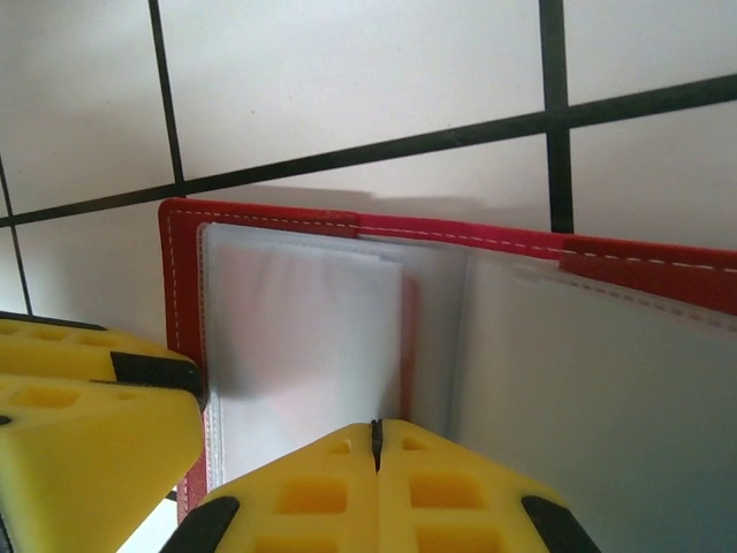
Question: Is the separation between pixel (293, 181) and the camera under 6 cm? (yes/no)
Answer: no

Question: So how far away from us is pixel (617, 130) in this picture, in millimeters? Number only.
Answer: 76

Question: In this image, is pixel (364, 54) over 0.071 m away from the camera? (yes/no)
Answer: yes

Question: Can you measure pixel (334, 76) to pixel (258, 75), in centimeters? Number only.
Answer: 2.2

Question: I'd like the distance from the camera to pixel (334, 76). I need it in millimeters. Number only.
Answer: 100

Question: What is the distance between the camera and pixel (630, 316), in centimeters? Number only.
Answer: 8.0

